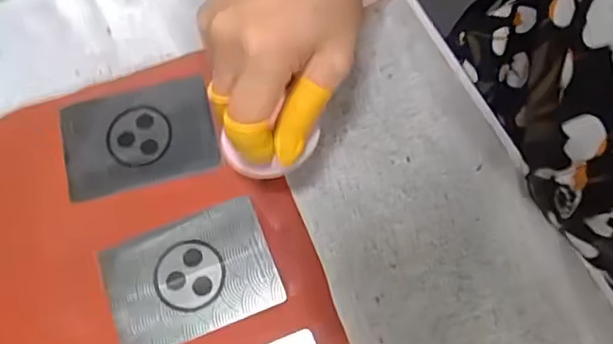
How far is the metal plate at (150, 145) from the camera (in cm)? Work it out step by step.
Endpoints: (63, 156), (212, 120)
True size ≈ 8.9 cm
Apparent size = √((212 − 63)² + (156 − 120)²) = 153 px
Focal length ≈ 580 px
Depth = focal length × true size / apparent size = 580 × 8.9 / 153 = 33.7 cm
